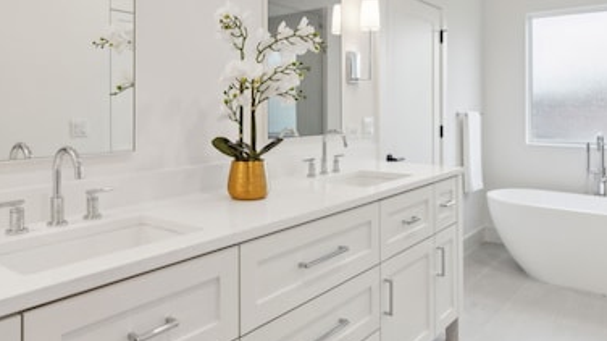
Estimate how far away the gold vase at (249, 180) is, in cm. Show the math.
Endpoints: (247, 160), (247, 201)
Real size: about 14.2 cm
Size in the image = 201 - 160 = 41 px
Focal length: about 490 px
Depth = focal length * real size / size in the image = 490 * 14.2 / 41 = 169.7 cm
